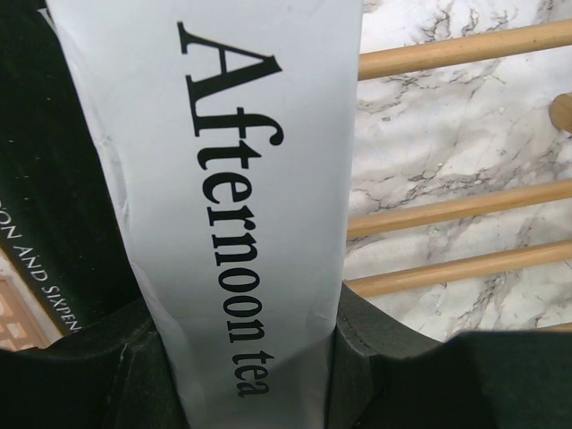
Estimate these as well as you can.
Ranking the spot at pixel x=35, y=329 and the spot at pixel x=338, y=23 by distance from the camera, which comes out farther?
spot at pixel x=35, y=329

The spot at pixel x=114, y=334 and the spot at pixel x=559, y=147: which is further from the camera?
spot at pixel x=559, y=147

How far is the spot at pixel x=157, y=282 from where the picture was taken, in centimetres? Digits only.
7.7

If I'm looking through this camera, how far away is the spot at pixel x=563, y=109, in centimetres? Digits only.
33.8

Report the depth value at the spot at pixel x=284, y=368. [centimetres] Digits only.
9.4

